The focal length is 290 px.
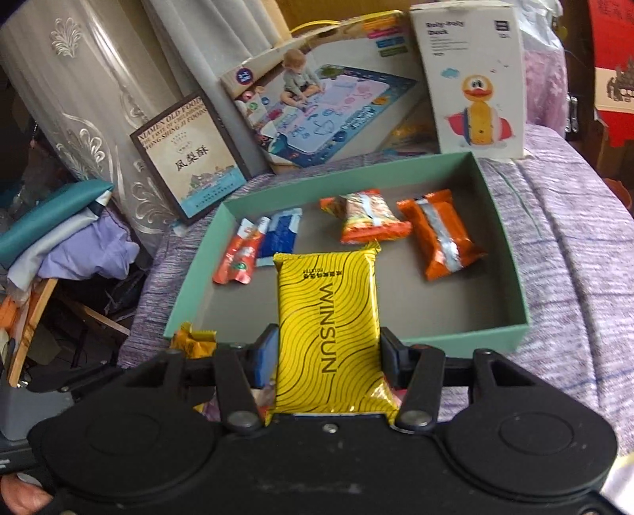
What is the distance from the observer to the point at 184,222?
0.55 meters

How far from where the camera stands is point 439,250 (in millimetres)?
293

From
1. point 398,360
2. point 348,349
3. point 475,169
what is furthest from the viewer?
point 475,169

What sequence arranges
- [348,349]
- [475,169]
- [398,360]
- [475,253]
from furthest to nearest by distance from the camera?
[475,169]
[475,253]
[348,349]
[398,360]

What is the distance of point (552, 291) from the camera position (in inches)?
9.23

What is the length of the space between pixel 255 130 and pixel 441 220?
0.36 m

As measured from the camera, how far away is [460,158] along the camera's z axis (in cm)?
33.1

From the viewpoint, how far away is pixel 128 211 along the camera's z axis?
20.16 inches

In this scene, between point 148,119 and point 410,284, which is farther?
point 148,119

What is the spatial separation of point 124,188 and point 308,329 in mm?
571

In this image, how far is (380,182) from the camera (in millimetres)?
381

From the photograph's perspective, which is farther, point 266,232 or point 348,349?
point 266,232

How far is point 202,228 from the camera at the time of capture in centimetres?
50.6

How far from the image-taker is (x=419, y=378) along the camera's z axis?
7.3 centimetres

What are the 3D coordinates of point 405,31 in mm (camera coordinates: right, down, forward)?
(111, -331, 319)

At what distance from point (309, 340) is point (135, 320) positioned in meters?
0.46

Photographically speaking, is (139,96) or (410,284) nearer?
(410,284)

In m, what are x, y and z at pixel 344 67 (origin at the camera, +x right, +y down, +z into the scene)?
(0.025, -0.296, 0.379)

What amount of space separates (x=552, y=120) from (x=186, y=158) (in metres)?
0.74

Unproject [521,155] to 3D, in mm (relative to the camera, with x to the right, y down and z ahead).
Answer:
(293, -161, 356)

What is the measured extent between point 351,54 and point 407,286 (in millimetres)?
344

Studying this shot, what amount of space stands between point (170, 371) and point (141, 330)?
41.4 centimetres

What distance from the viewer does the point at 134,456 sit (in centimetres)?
3.8
